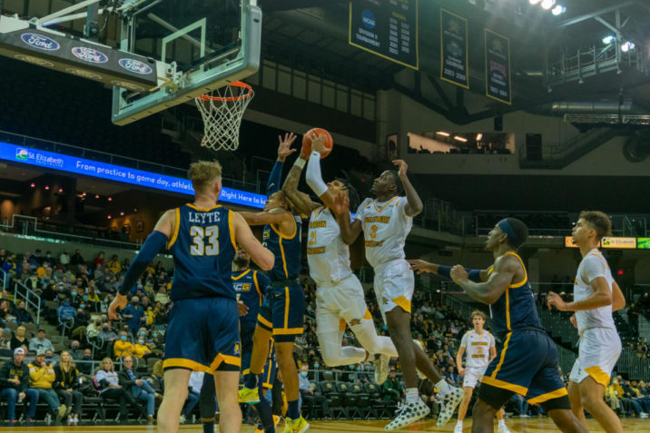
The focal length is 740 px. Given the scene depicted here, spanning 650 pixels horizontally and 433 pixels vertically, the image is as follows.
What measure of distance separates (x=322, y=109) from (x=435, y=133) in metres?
6.32

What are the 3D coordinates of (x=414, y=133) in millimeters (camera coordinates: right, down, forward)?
(4513, -4166, 37521)

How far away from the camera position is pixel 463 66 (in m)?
22.7

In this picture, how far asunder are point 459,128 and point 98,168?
19.5 meters

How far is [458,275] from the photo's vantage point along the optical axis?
4943 mm

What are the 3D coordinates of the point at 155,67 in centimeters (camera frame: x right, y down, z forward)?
(-215, -189, 943)

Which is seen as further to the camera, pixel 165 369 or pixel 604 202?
pixel 604 202

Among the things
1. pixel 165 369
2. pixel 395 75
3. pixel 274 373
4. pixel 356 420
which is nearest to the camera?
pixel 165 369

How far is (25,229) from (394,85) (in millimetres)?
20476

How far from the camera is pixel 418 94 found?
3640cm

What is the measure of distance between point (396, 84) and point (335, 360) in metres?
31.3

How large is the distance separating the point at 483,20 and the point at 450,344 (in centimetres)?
1120

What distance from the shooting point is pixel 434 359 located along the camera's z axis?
2075cm

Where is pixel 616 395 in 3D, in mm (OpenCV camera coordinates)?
(8880, 5442, 22485)

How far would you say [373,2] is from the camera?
20.2 meters

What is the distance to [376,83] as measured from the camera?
37657 millimetres

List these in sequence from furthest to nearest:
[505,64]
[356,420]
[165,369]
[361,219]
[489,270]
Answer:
[505,64] > [356,420] > [361,219] > [489,270] > [165,369]

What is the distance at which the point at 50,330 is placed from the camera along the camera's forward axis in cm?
1818

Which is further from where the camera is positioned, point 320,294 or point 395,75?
point 395,75

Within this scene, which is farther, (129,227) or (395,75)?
(395,75)

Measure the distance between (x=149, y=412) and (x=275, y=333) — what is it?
7828 millimetres

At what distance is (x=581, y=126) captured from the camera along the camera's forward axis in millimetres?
36000

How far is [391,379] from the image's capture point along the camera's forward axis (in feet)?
59.9
